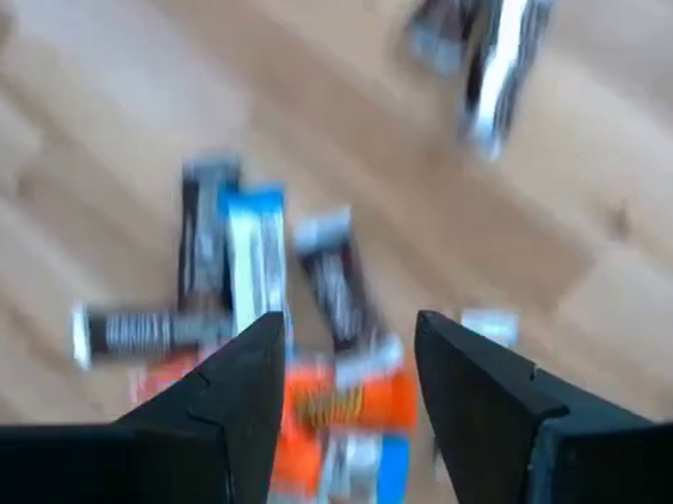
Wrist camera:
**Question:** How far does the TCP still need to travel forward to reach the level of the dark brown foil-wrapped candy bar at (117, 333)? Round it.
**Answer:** 4 in

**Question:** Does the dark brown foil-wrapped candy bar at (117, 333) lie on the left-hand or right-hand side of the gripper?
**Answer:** left

